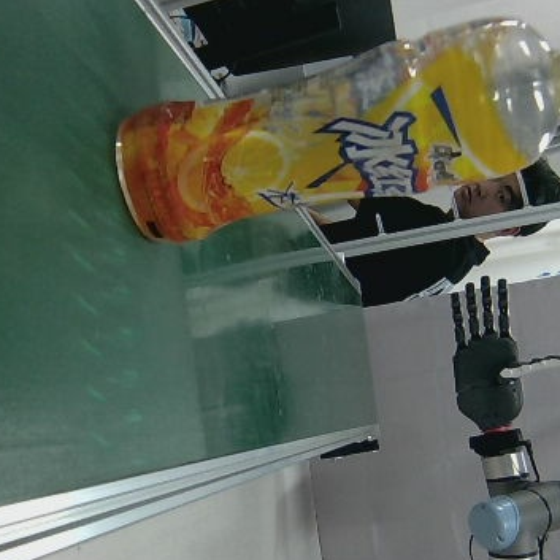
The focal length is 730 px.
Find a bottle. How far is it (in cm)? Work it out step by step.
Location: (452, 107)
Opposite edges: (360, 55), (394, 194)
Apparent span = √((394 − 360)² + (194 − 55)²) = 143 px
True span ≈ 6.0 cm
Distance from the camera = focal length × true span / apparent span = 730 × 6.0 / 143 = 30.6 cm
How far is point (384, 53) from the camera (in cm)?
30.5
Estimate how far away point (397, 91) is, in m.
0.299
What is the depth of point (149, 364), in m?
0.331
